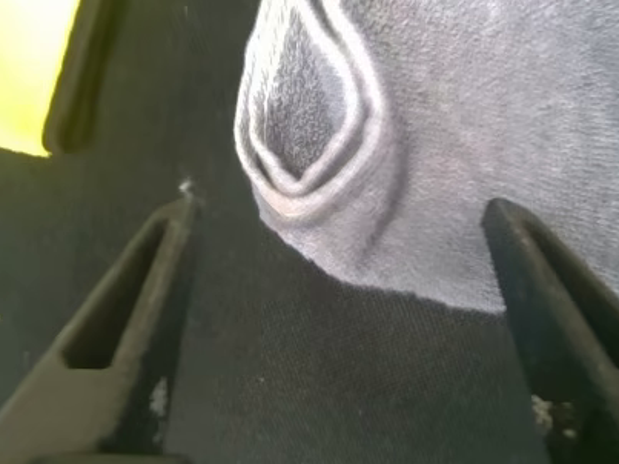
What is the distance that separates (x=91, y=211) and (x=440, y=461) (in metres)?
0.181

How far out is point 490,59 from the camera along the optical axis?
0.139 m

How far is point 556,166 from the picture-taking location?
137mm

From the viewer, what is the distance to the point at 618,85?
0.137m

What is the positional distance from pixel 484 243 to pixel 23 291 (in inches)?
7.40

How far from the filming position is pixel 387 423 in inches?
8.32

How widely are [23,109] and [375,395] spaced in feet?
0.593

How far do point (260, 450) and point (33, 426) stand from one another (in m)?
0.166

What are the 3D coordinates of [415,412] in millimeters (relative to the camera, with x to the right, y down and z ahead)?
(45, 76, 209)

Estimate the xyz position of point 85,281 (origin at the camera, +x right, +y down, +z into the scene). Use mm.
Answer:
(-95, 21, 209)

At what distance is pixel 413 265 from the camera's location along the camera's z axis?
13.6 centimetres

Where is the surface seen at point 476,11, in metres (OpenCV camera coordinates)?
(0.046, -0.061, 0.139)

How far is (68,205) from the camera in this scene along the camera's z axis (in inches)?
8.03

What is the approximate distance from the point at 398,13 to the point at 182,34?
90 millimetres

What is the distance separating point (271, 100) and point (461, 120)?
54mm

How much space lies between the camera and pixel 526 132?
13.8cm

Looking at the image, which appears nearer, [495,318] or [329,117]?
[329,117]

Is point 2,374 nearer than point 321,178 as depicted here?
No

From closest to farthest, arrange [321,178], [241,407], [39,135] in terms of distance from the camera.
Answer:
[321,178] < [39,135] < [241,407]

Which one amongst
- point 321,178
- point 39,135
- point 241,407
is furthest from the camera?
point 241,407

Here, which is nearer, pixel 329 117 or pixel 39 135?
pixel 329 117

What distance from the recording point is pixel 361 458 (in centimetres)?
21.5

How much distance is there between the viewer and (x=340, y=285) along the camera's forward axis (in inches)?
7.95
